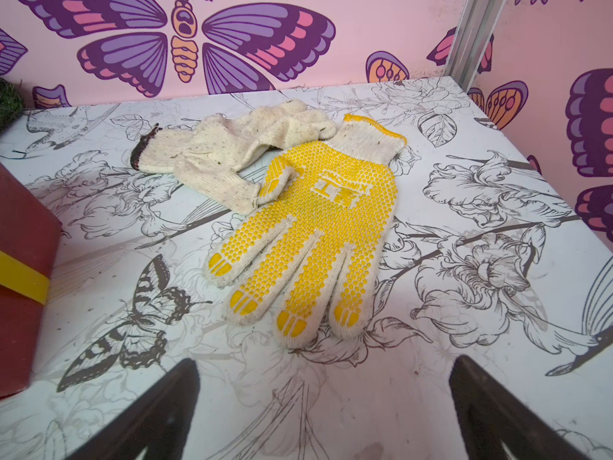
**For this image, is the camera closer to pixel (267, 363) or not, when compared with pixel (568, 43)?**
yes

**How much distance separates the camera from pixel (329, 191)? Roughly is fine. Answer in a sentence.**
Pixel (329, 191) appears at a camera distance of 236 millimetres.

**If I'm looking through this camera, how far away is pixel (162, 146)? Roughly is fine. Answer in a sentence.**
The distance between the lens and pixel (162, 146) is 283 millimetres.

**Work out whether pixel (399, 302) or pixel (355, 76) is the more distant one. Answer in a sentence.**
Given pixel (399, 302) and pixel (355, 76), the farther one from the lens is pixel (355, 76).

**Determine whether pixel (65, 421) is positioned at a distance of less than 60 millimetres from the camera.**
no

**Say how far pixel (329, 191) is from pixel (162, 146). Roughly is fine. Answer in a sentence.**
Going straight from pixel (329, 191) to pixel (162, 146) covers 187 millimetres.

